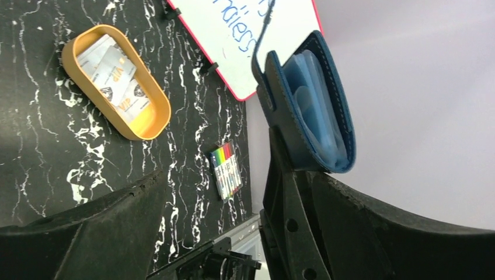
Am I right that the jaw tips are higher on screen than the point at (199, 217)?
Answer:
yes
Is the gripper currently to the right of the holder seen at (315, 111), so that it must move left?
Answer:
no
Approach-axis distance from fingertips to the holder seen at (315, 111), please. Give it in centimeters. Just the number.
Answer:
1.4
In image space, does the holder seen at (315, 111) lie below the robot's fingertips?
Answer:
no
